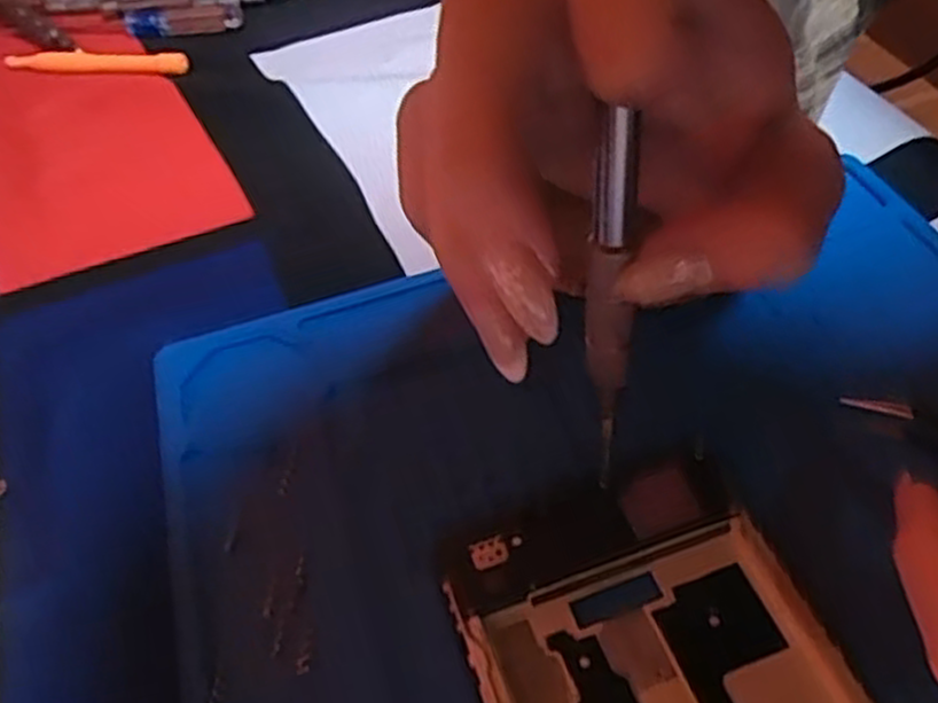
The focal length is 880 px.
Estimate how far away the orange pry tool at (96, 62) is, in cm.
37.8
